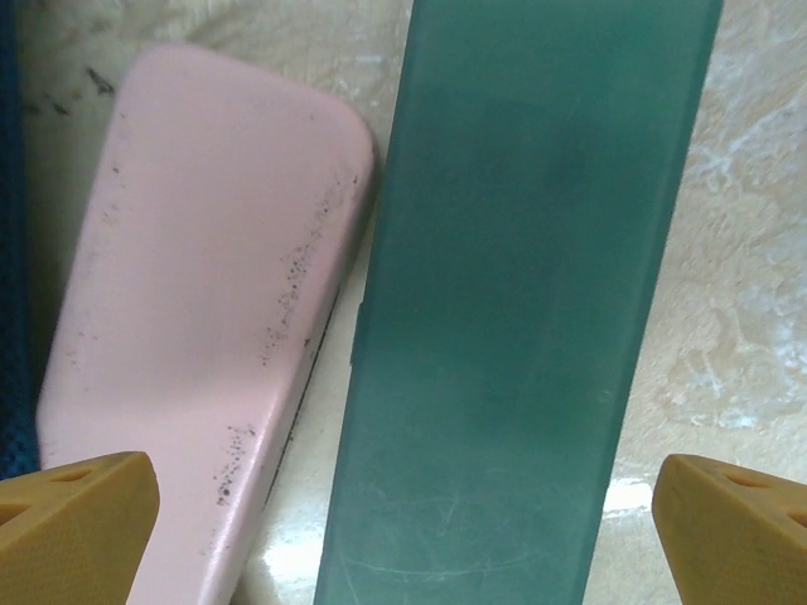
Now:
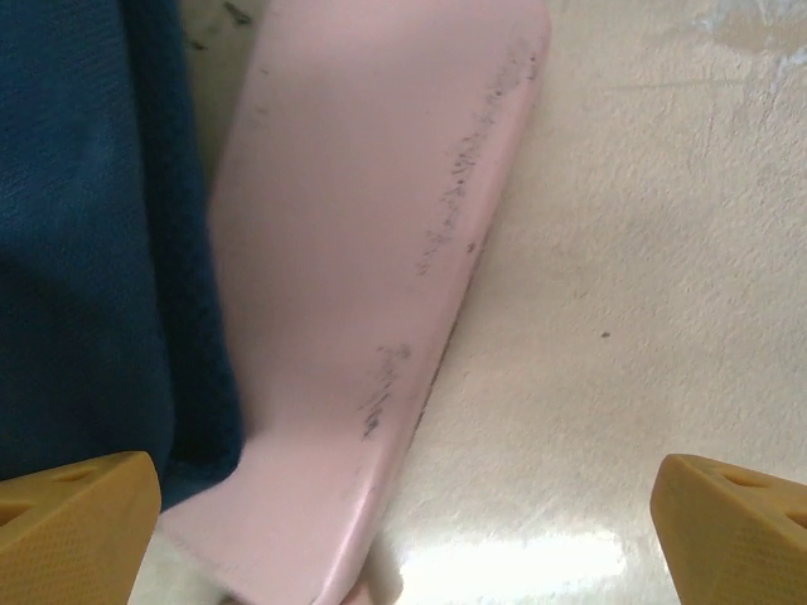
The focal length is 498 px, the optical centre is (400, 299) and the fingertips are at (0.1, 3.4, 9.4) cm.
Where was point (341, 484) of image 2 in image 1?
[198, 543]
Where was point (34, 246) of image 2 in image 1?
out of view
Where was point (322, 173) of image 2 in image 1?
[171, 270]
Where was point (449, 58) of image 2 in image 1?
[283, 174]
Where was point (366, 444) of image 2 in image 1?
[220, 508]
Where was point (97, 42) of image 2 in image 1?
out of view
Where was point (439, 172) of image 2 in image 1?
[276, 276]
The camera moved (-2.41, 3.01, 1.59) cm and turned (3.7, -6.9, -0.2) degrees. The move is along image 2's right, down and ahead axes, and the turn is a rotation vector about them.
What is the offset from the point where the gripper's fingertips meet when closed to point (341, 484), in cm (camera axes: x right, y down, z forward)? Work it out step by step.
In image 1: (198, 543)
Lens distortion: small
With the camera's turn undone = (198, 543) rotated by (-3.7, 6.9, 0.2) degrees = (259, 573)
Disparity in y = 573 - 484 = 89 px
Pixels from centre = 573 - 299 = 274 px
Depth = (focal length * move down - pixels from centre * move ahead) / disparity = (498 * 3.01 - 274 * 1.59) / 89 = (1498.98 - 435.66) / 89 = 1063.32 / 89 = 11.9 cm
Right of the camera = (x - centre x) * depth / focal length = (341 - 400) * 11.9 / 498 = -1.4 cm
Down from the camera = (y - centre y) * depth / focal length = (484 - 299) * 11.9 / 498 = 4.4 cm
From the fingertips = (right, down, depth) - fingertips = (-1.4, 4.4, 11.9) - (0.1, 3.4, 9.4) = (-1.5, 1.0, 2.5) cm
Between the fingers? no
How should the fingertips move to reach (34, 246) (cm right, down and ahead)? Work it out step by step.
In image 1: out of view, so can't triangulate
Depth: about 9.6 cm
Right of the camera = (x - centre x) * depth / focal length = (34 - 400) * 9.6 / 498 = -7.1 cm
Down from the camera = (y - centre y) * depth / focal length = (246 - 299) * 9.6 / 498 = -1.0 cm
From the fingertips = (right, down, depth) - fingertips = (-7.1, -1.0, 9.6) - (0.1, 3.4, 9.4) = (-7.2, -4.4, 0.2) cm
Between the fingers? no
